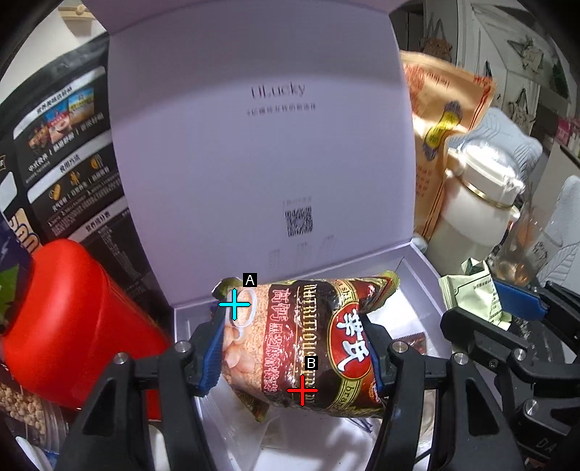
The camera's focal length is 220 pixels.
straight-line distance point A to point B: 45 mm.
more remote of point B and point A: Point A.
